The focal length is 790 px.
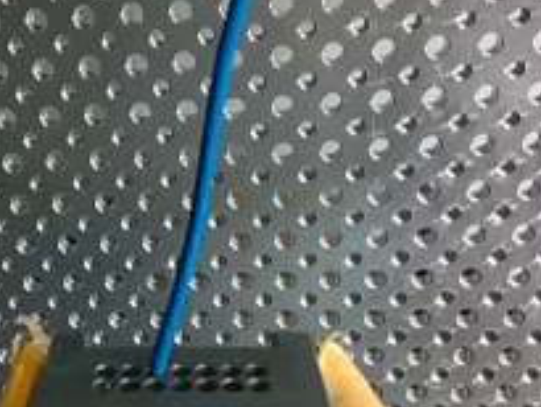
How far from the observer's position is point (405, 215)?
35.7cm

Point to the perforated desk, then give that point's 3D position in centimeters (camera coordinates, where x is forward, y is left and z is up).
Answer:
(529, 188), at (35.4, -10.8, 0.5)

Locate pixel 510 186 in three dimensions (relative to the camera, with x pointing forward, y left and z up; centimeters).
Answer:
(35.0, -9.9, 0.6)

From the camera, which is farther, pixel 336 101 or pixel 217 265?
pixel 217 265

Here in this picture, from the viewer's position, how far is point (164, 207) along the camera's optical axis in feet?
1.16

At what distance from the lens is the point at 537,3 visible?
0.33m

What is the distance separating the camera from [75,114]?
339mm

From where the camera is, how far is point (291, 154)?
34.5cm

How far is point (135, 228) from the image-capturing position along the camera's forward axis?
357 millimetres

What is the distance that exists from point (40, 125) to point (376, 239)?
15.6 centimetres

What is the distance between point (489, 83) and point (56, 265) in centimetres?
20.4

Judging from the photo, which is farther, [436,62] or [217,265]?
[217,265]

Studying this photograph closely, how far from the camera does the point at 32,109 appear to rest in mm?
338

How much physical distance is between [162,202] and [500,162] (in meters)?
0.14

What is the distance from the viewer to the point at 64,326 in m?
0.38

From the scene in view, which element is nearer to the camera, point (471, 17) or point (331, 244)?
point (471, 17)

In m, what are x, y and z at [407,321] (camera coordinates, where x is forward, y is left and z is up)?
(0.373, -0.063, -0.054)

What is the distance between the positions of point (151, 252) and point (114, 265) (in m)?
0.02
